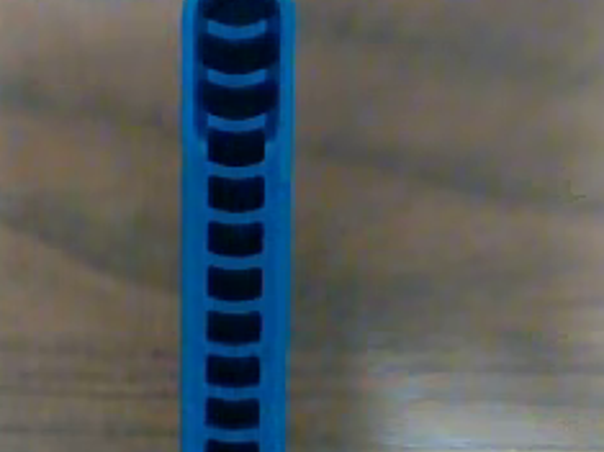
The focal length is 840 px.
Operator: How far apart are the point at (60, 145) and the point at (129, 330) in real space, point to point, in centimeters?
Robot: approx. 2.5 centimeters
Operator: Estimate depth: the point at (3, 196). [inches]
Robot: approx. 4.0 inches
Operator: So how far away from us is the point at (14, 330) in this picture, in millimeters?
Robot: approx. 103 millimeters
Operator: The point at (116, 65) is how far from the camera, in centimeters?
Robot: approx. 10.2 centimeters
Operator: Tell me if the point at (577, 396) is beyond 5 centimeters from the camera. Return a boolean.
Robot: true
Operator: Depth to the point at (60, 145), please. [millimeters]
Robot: approx. 102 millimeters
